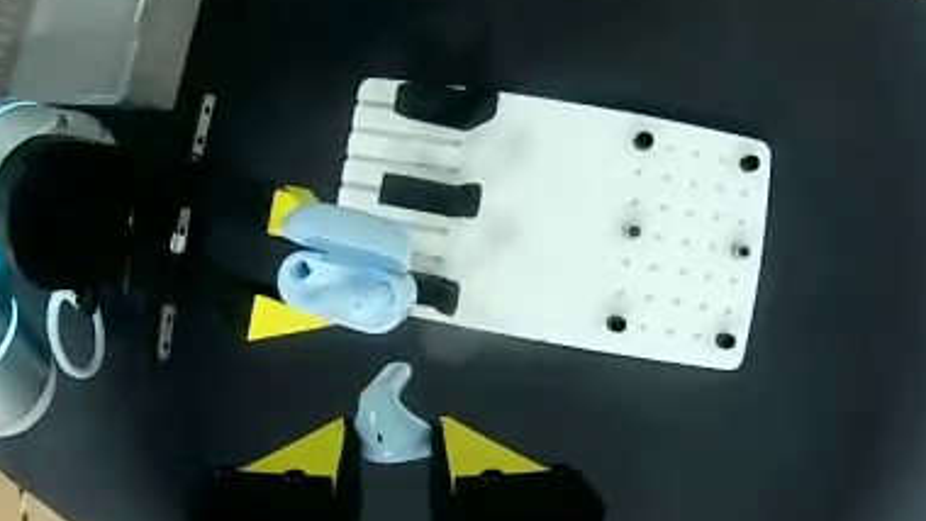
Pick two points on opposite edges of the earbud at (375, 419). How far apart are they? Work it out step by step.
Actual size ≈ 1.2 cm
Opposite edges: (353, 426), (410, 411)
Apparent size = sqrt((410 - 353)^2 + (426 - 411)^2) = 59 px
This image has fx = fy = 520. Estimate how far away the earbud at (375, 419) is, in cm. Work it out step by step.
Depth = focal length * actual size / apparent size = 520 * 1.2 / 59 = 10.6 cm
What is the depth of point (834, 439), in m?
0.275
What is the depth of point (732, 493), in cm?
29.3
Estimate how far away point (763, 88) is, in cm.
29.9
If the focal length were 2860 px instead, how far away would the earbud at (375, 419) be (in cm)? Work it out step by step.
Depth = focal length * actual size / apparent size = 2860 * 1.2 / 59 = 58.2 cm
